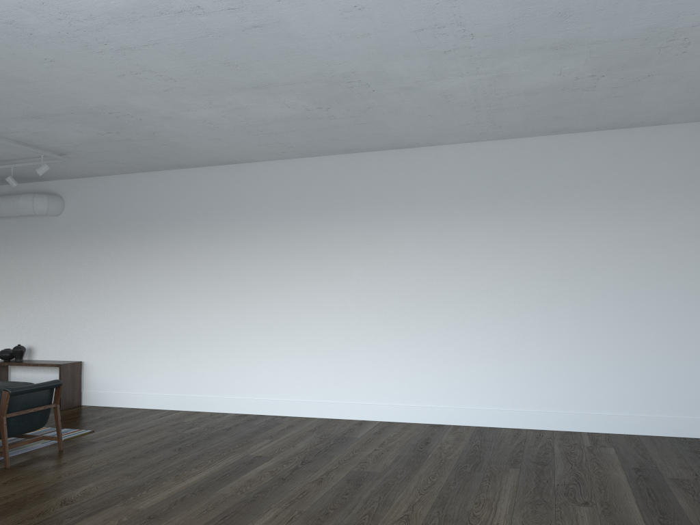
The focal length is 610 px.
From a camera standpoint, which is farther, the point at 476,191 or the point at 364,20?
the point at 476,191

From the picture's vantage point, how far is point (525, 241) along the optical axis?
6.74 meters

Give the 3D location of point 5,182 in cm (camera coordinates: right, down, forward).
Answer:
(-511, -118, 899)

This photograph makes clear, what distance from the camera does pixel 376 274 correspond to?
7258mm

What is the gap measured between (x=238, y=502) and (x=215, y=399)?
11.8 ft

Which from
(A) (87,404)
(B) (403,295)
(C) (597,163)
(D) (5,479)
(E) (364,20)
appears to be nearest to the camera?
(E) (364,20)

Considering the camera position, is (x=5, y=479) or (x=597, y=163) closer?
(x=5, y=479)

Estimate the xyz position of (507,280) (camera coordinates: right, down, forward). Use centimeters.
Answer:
(176, 20, 678)

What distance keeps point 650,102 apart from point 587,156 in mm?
1044

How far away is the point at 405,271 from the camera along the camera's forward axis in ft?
23.5

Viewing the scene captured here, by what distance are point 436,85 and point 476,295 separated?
2685 mm

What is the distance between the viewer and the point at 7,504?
4.41 meters

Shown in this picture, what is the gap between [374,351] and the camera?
722 cm

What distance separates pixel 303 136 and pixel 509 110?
2197mm

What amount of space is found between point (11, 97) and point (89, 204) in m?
3.57

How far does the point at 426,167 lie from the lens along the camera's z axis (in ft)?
23.4

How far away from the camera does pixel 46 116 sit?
5769 millimetres

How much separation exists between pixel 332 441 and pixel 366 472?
116 centimetres

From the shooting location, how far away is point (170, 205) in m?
8.21

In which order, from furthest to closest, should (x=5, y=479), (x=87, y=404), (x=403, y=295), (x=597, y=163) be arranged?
(x=87, y=404) → (x=403, y=295) → (x=597, y=163) → (x=5, y=479)

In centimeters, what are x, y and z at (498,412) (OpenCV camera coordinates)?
(165, 166, 672)

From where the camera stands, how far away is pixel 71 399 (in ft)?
27.2

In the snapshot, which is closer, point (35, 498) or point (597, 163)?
point (35, 498)
